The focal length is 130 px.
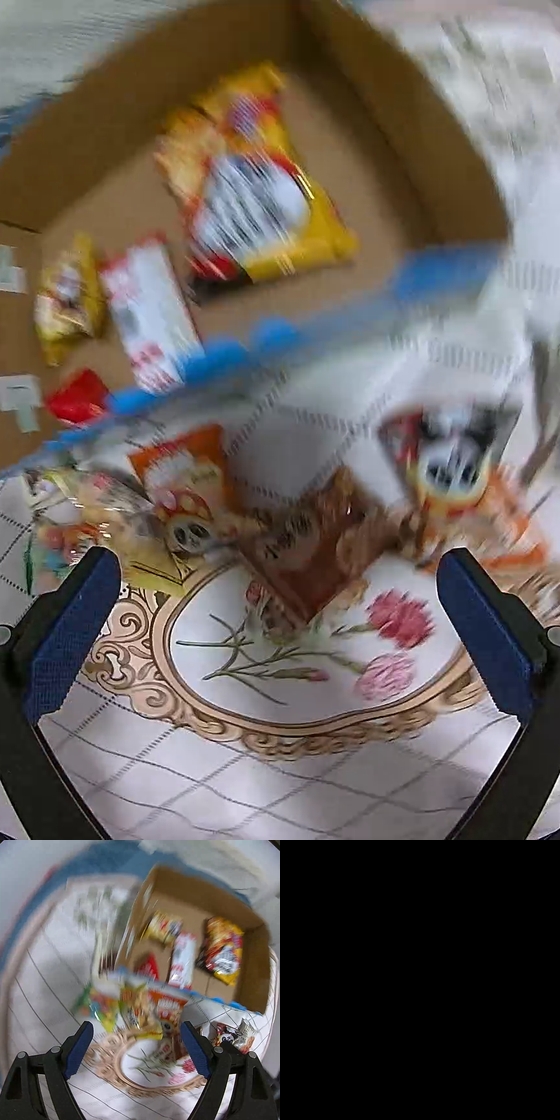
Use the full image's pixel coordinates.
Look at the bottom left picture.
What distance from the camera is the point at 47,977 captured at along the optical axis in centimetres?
21.4

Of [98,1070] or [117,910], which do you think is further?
[117,910]

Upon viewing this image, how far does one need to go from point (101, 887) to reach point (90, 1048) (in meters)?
0.375

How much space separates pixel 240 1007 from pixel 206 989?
0.121 m

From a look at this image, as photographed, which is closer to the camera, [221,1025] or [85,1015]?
[85,1015]

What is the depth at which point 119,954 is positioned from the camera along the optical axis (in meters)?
0.181

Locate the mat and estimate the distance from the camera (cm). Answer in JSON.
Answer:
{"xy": [34, 1003], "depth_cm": 19.2}

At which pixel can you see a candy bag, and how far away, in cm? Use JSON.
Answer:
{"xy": [101, 1010], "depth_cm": 24.3}

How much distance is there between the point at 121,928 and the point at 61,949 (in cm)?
13.7

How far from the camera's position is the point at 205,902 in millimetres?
257

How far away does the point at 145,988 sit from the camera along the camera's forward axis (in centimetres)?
26.6

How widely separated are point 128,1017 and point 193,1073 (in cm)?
22.3

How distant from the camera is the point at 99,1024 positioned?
23.7cm

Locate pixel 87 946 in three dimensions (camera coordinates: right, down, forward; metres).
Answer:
(-0.110, -0.070, 0.255)

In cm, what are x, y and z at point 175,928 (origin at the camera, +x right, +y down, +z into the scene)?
(7.2, -10.3, 24.7)

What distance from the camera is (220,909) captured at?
0.836 ft

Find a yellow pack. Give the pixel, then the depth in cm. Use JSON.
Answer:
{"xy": [143, 1018], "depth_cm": 25.9}

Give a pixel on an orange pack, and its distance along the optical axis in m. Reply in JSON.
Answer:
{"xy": [167, 1010], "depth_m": 0.270}

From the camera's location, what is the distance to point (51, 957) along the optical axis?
22.6cm

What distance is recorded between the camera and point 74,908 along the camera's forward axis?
0.254 metres

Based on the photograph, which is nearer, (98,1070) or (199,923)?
(98,1070)
